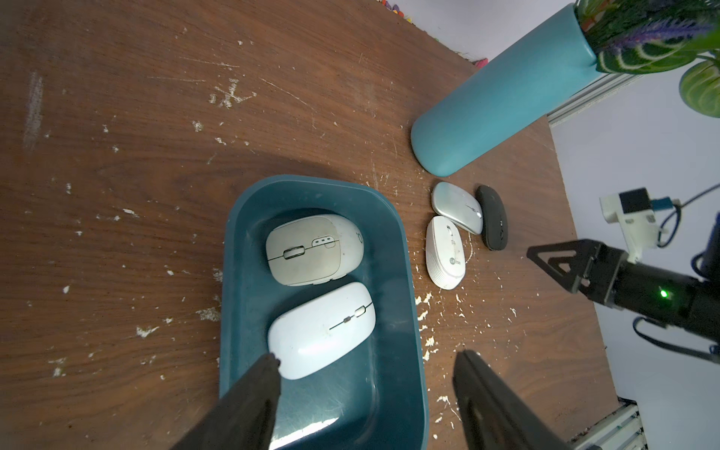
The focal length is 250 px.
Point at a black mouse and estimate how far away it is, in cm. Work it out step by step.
Location: (488, 199)
Edges: (488, 186), (497, 250)
Apparent size = sqrt((497 - 488)**2 + (250 - 186)**2) = 65 px
Real size ~ 10.5 cm
Distance from the camera = focal length * real size / apparent size = 250 * 10.5 / 65 = 40.4 cm
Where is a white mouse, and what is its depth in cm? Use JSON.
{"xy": [326, 327], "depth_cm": 22.8}
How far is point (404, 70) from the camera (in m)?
0.43
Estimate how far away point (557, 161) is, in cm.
68.2
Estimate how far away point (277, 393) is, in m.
0.10
